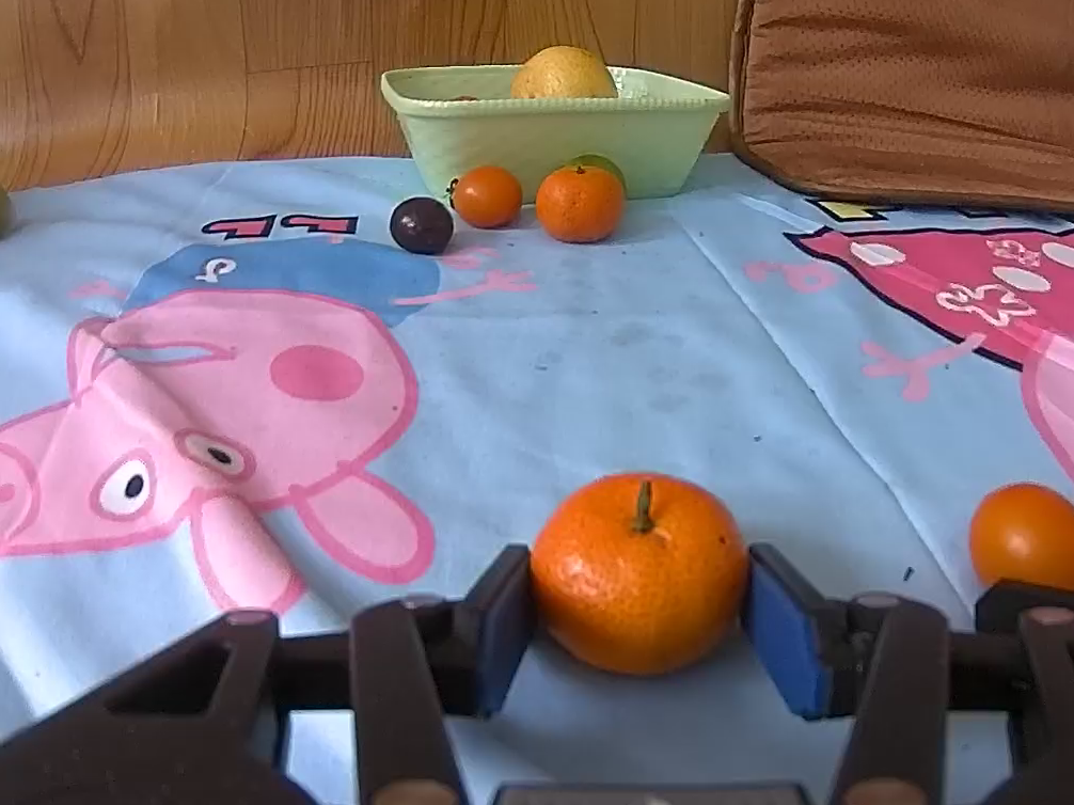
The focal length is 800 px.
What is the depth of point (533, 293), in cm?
28.4
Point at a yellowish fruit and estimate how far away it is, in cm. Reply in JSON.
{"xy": [563, 72], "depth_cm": 42.0}
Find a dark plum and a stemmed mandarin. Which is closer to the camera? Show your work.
Dark plum: at (422, 225), depth ≈ 30.4 cm
Stemmed mandarin: at (638, 572), depth ≈ 13.3 cm
Comparison: 13.3 < 30.4
Answer: stemmed mandarin
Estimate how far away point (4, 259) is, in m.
0.284
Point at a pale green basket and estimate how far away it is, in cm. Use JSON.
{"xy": [554, 132], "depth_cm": 35.1}
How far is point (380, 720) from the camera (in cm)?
7.0
